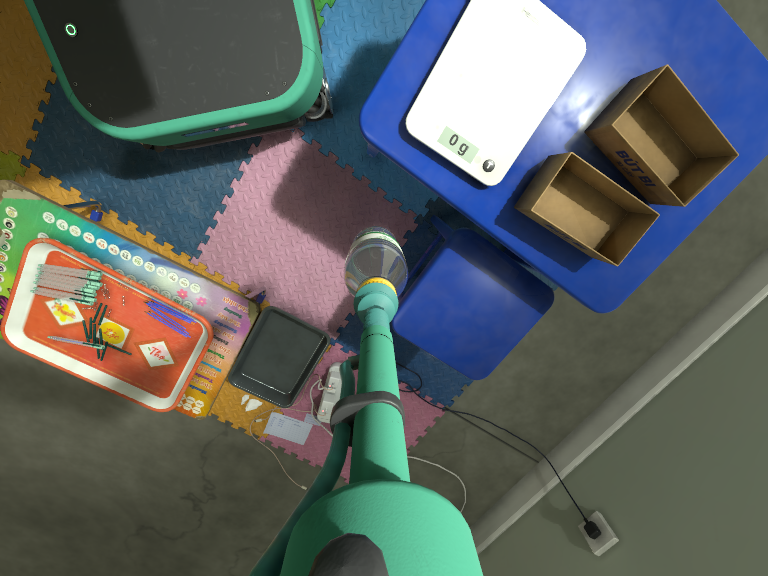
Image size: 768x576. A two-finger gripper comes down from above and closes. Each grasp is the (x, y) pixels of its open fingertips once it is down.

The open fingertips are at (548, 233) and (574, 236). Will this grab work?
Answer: No

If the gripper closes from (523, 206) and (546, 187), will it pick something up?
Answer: No

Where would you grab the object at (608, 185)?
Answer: [[593, 195], [609, 173]]

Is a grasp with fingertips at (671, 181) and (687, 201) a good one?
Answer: Yes

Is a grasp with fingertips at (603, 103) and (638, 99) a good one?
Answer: No

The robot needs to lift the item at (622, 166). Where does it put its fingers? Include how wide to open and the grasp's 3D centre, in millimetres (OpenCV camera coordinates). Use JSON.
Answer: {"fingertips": [[632, 196], [659, 169]], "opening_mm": 50, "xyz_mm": [392, -157, 473]}

